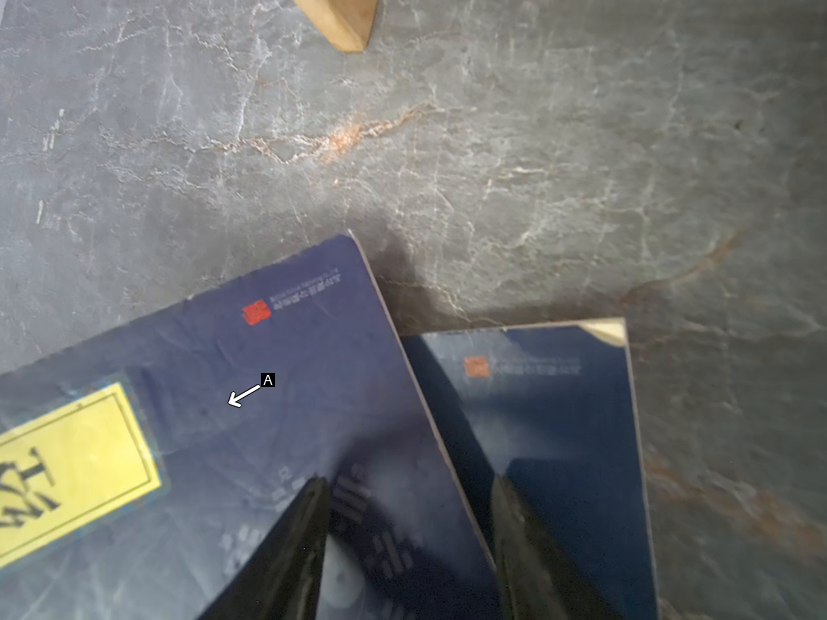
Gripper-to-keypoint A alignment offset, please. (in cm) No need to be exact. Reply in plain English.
5 cm to the left and 2 cm up, roughly.

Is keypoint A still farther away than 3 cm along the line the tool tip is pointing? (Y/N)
N.

